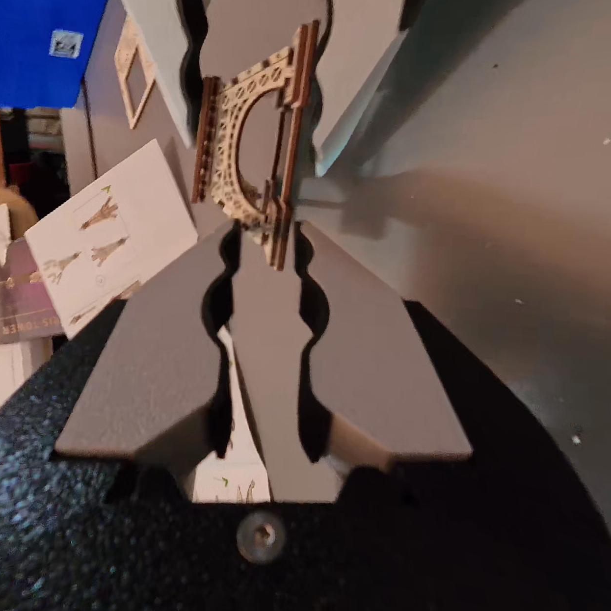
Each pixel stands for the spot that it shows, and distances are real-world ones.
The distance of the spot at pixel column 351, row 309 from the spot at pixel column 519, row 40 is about 100 mm.
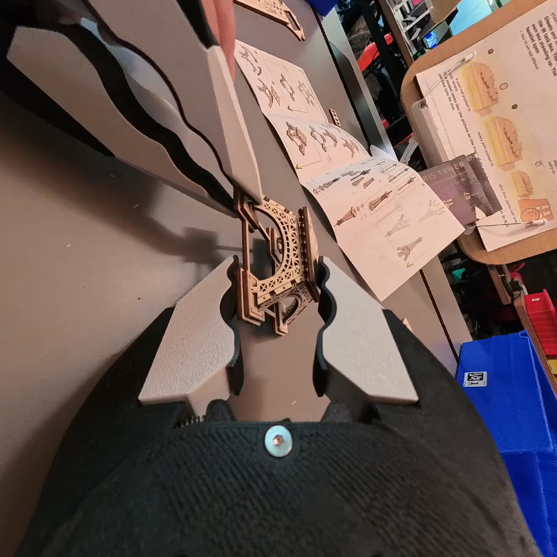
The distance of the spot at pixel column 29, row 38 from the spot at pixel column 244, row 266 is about 113 mm.
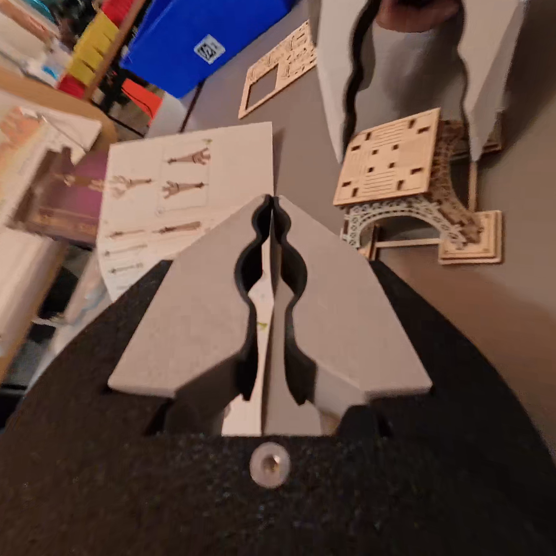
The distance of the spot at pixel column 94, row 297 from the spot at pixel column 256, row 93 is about 337 mm.
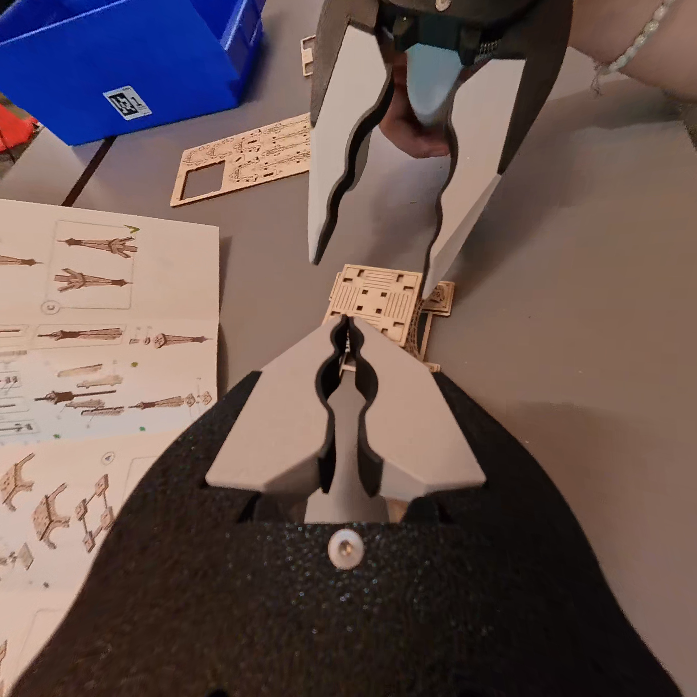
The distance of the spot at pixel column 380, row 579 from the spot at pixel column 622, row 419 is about 167 mm.
